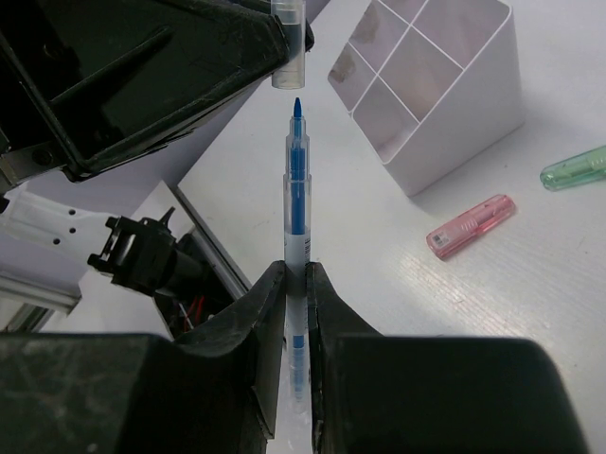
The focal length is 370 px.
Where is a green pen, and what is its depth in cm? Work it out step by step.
Location: (585, 167)
Edges: (571, 157), (579, 184)
Span in the image = sqrt((579 - 571)^2 + (184 - 157)^2) = 28 px
Physical span ≈ 2.4 cm
Depth = focal length * physical span / span in the image = 370 * 2.4 / 28 = 31.7 cm
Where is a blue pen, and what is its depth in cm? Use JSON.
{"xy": [297, 179], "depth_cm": 12.7}
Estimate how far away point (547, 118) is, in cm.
36.2
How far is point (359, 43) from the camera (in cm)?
45.4
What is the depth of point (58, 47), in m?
0.12
